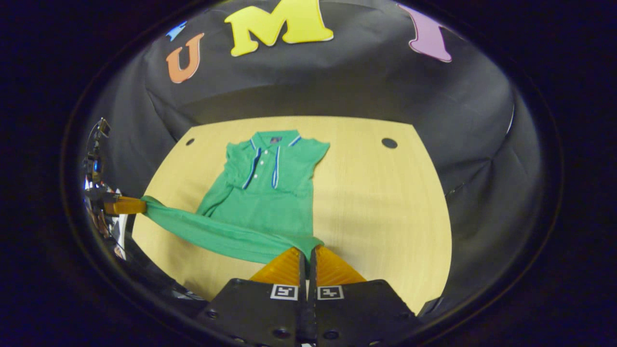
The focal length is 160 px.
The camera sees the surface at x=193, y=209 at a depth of 34.4 cm.
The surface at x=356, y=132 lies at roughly 48.8 cm from the camera.
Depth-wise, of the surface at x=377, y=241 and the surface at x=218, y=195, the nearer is the surface at x=377, y=241.
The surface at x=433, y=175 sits 34.8 cm from the camera.
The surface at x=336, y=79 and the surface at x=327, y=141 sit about 23.8 cm from each other.
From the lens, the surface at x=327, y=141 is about 46.9 cm away.
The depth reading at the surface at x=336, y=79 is 38.7 cm.
